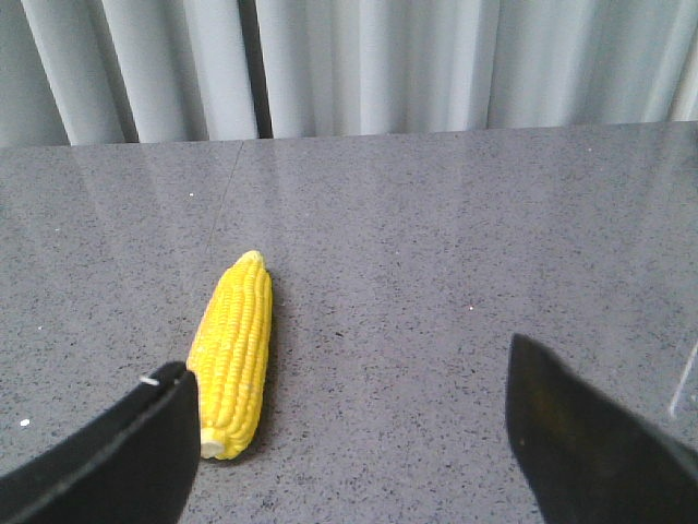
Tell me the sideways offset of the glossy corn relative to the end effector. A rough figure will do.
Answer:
Just about 8cm left.
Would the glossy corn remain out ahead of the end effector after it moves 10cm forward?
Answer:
yes
